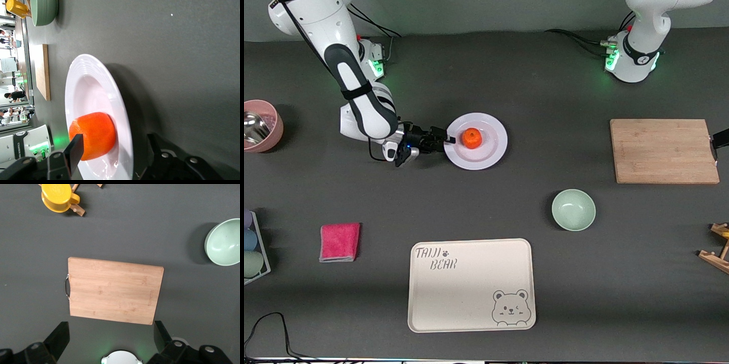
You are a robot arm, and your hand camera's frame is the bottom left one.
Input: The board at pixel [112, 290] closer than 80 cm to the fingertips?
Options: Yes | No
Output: Yes
